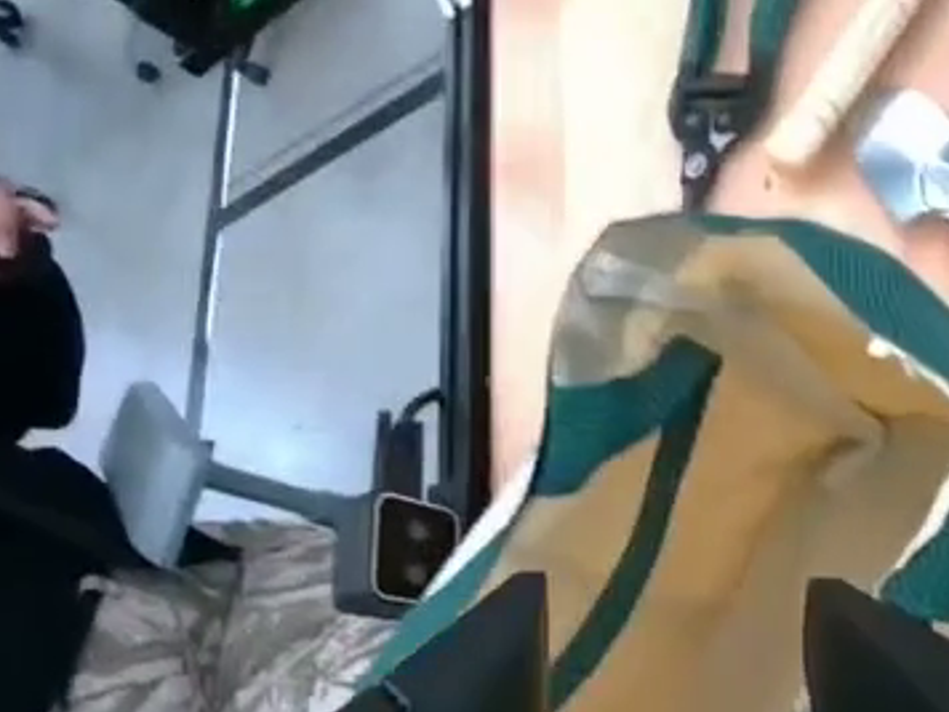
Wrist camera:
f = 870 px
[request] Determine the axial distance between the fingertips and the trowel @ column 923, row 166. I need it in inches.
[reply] 8.5 inches
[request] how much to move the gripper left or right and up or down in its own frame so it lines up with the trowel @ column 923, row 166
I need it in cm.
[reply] 9.9 centimetres right, 4.9 centimetres up
